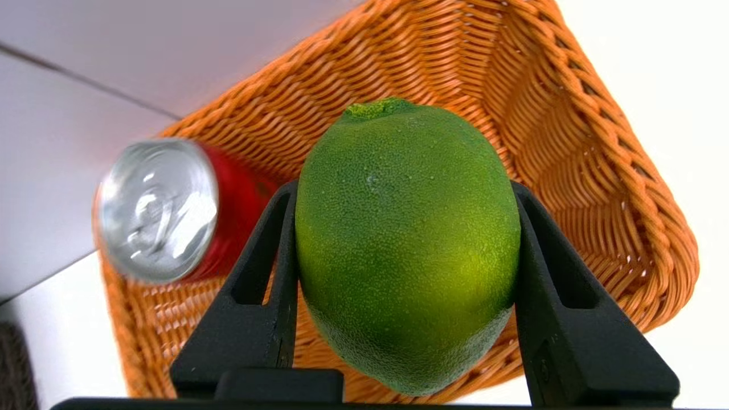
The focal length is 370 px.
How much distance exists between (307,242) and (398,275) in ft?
0.08

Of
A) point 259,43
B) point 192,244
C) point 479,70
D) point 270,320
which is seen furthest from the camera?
point 479,70

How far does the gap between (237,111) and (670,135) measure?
26.3 cm

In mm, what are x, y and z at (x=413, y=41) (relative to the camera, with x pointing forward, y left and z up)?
(210, -26, 94)

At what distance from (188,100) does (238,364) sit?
0.19 m

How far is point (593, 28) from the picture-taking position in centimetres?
24.5

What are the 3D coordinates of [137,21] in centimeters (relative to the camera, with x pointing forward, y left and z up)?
(16.1, 10.1, 8.2)

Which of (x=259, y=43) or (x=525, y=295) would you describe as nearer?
(x=525, y=295)

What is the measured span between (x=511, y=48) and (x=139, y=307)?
10.57 inches

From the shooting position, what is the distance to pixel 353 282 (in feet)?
0.28

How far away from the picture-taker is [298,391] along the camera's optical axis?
0.201ft

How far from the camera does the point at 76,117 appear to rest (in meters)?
0.20

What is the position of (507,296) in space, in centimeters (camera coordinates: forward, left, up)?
(9.5, -3.6, -2.3)

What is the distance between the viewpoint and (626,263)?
0.16 meters

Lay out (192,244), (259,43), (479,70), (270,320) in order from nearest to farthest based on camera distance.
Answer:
(270,320) < (192,244) < (259,43) < (479,70)

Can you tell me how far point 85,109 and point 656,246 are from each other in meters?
0.28

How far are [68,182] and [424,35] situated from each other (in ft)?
0.83

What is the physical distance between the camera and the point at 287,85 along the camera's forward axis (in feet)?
0.71

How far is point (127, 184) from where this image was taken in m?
0.13

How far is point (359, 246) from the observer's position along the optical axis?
8.5 centimetres

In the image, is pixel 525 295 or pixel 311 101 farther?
pixel 311 101

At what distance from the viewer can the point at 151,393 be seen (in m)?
0.22

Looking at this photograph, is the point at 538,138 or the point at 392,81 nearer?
the point at 538,138
